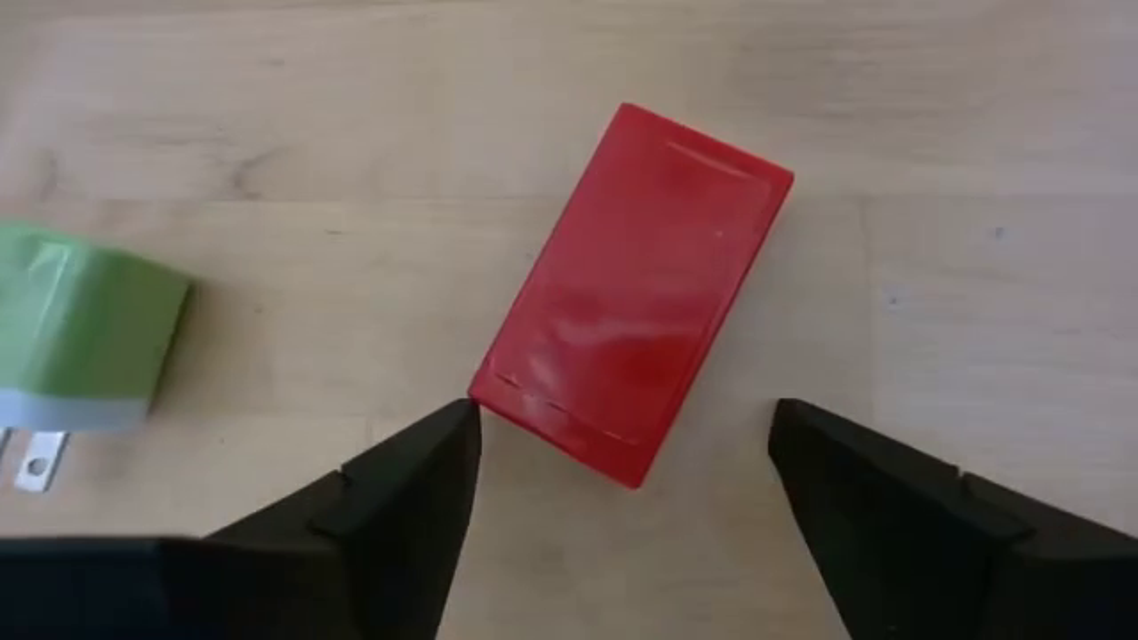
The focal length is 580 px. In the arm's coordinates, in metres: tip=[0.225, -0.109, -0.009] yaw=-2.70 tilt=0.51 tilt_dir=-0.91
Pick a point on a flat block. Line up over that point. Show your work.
Flat block: pixel (633, 290)
Spot straight below the gripper: (626, 422)
Offset right in the picture ≈ 0.002 m
Offset up in the picture ≈ 0.021 m
Picture right, in the arm's axes = (cos(yaw), sin(yaw)) = (cos(-2.70), sin(-2.70)) = (-0.904, -0.427)
Picture up, in the arm's axes = (-sin(yaw), cos(yaw)) = (0.427, -0.904)
Move = offset right · picture right + offset up · picture up = 0.002 · (-0.904, -0.427) + 0.021 · (0.427, -0.904) = (0.007, -0.020) m
New position = tip + move = (0.225, -0.109) + (0.007, -0.020) = (0.232, -0.129) m
Length of the move = √(0.007² + (-0.020)²) = 0.021 m
Lined up before moving (within 0.02 m)? 0.021 ≥ 0.02, so no
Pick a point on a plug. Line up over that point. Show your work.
Plug: pixel (80, 342)
Spot straight below the gripper: (626, 422)
Offset right in the picture ≈ -0.094 m
Offset up in the picture ≈ 0.014 m
Picture right, in the arm's axes = (cos(yaw), sin(yaw)) = (cos(-2.70), sin(-2.70)) = (-0.904, -0.427)
Picture up, in the arm's axes = (-sin(yaw), cos(yaw)) = (0.427, -0.904)
Move = offset right · picture right + offset up · picture up = -0.094 · (-0.904, -0.427) + 0.014 · (0.427, -0.904) = (0.091, 0.027) m
New position = tip + move = (0.225, -0.109) + (0.091, 0.027) = (0.316, -0.082) m
Length of the move = √(0.091² + 0.027²) = 0.095 m
Lined up before moving (within 0.02 m)? 0.095 ≥ 0.02, so no
